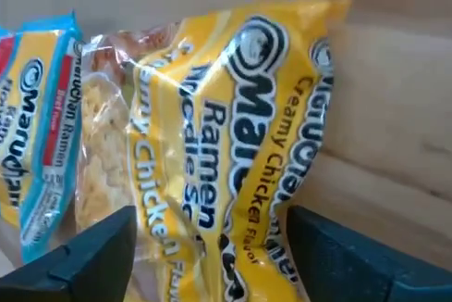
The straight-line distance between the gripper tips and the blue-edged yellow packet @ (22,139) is 12.7 centimeters.
